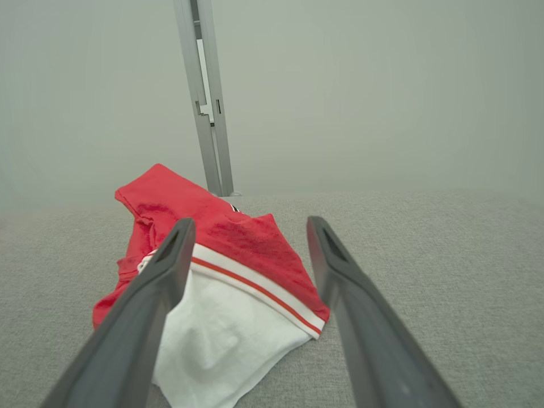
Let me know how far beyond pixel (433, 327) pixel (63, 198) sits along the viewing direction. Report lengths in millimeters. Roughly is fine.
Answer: 583 millimeters.
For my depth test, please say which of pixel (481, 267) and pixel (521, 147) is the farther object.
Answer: Pixel (521, 147).
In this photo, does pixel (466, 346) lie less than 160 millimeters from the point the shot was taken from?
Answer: No.
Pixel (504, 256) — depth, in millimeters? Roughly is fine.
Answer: 324 millimeters.
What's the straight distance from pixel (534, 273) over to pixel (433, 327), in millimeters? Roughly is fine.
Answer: 144 millimeters.
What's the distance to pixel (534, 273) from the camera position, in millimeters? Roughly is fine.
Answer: 299 millimeters.
